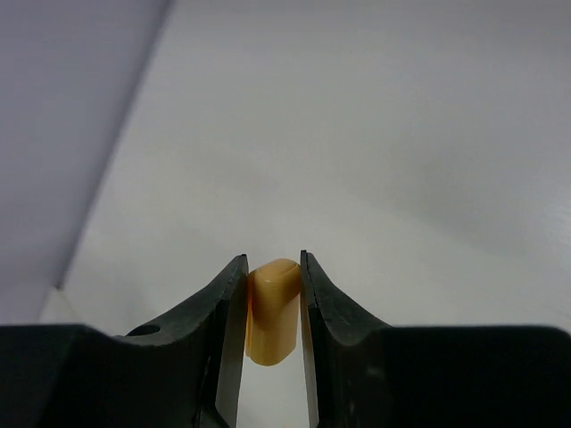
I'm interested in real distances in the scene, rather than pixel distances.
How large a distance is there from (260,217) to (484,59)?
26.3cm

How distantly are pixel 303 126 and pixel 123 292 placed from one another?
1.240 feet

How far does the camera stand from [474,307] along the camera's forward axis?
0.264m

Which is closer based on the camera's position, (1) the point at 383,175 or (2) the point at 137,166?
(1) the point at 383,175

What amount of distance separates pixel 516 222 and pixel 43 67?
65.5 cm

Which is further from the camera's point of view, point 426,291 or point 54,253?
point 54,253

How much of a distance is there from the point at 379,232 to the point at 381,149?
79 millimetres

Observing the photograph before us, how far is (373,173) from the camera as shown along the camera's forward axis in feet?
1.090

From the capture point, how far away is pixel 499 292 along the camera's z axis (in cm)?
25.6

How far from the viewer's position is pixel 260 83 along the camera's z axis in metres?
0.448

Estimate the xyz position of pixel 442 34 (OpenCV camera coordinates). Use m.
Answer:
(0.141, -0.166, 0.318)

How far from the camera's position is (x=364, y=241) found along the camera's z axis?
325 millimetres

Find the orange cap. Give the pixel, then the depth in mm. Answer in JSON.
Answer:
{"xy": [272, 312], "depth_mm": 135}

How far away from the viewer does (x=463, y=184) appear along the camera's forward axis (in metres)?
0.284

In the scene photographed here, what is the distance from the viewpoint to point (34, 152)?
57.1 centimetres

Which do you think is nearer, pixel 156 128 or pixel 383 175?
pixel 383 175

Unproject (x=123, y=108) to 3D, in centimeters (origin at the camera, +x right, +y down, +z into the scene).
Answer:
(-30.0, -19.9, 64.2)

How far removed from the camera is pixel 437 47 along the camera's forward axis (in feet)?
1.044
